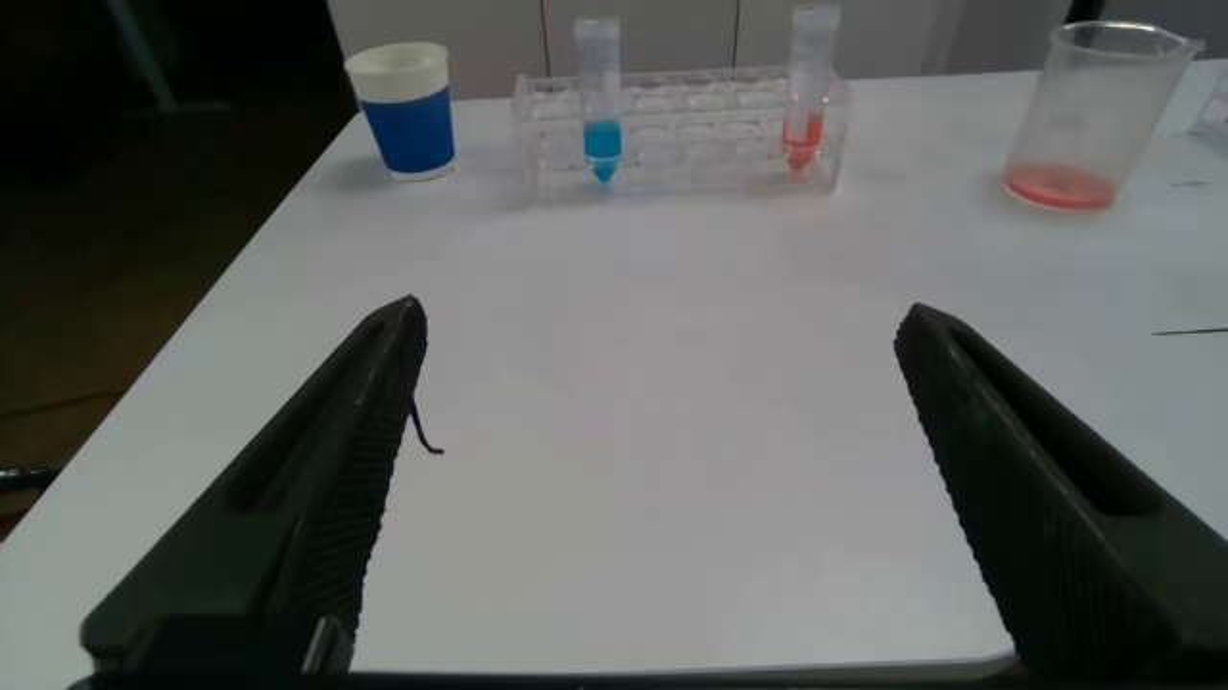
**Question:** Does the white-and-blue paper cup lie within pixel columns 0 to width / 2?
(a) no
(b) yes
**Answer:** b

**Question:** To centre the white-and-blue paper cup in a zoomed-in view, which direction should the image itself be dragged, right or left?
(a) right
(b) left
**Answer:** a

